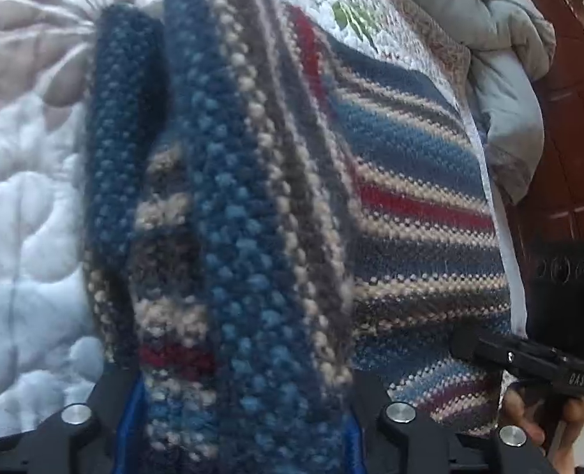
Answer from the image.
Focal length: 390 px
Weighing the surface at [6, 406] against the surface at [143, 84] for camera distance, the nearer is the surface at [6, 406].
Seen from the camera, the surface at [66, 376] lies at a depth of 100 mm.
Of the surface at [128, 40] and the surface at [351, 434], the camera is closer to the surface at [351, 434].
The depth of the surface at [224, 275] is 85 mm.
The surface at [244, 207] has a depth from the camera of 88 mm.
